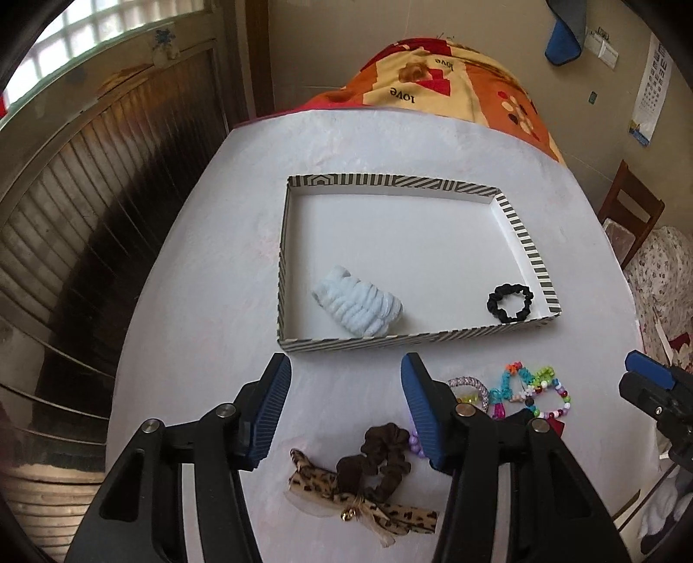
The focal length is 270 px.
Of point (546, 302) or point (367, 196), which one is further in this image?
point (367, 196)

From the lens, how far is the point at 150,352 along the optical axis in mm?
231

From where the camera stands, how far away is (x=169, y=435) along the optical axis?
6.3 cm

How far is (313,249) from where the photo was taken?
1.018ft

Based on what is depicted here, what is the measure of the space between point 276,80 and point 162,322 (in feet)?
2.51

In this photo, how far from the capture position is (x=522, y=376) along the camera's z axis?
242mm

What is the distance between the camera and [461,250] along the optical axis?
326 mm

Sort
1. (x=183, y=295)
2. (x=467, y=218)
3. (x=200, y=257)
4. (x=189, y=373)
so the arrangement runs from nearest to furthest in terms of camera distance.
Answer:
(x=189, y=373), (x=183, y=295), (x=200, y=257), (x=467, y=218)

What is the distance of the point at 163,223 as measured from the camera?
415mm

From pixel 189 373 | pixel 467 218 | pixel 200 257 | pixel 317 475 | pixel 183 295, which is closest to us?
pixel 317 475

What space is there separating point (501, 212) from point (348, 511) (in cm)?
43.8

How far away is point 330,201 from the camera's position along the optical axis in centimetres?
35.2

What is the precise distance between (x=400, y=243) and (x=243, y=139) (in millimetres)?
347

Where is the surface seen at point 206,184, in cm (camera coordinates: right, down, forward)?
(-22.2, -17.0, 35.9)

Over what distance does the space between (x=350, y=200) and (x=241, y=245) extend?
6.25 inches

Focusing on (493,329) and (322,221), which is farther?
(322,221)

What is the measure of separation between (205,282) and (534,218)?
20.95 inches

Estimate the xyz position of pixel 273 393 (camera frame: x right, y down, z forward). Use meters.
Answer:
(-0.026, 0.037, 0.089)

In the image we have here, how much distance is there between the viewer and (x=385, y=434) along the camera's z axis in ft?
0.66

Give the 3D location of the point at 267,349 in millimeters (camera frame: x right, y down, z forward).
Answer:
(-77, 58, 249)

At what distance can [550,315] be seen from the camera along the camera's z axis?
0.25 metres

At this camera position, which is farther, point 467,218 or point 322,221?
point 467,218

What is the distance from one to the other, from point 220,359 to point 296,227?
0.18 metres
